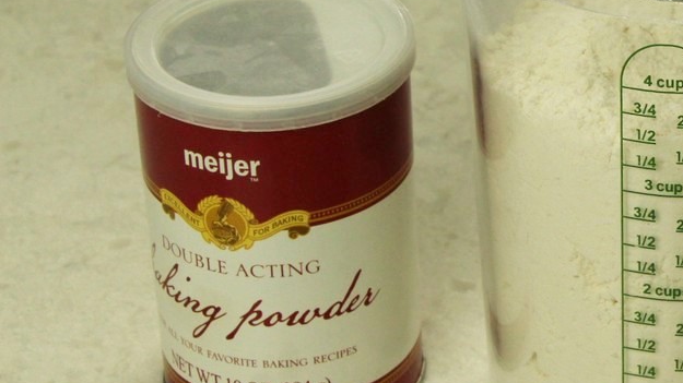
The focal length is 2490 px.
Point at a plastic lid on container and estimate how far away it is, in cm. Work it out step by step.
Pixel: (270, 50)
Opposite edges: (129, 60), (412, 43)
Span in the image = sqrt((412 - 129)**2 + (60 - 43)**2) = 284 px
True span ~ 7.4 cm
Depth = focal length * true span / span in the image = 2490 * 7.4 / 284 = 64.9 cm
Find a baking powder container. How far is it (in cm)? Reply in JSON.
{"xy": [280, 203], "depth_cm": 62.6}
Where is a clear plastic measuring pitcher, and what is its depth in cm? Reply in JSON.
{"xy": [674, 140], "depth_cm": 59.0}
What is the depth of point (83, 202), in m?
0.76
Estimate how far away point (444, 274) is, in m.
0.74
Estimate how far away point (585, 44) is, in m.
0.60
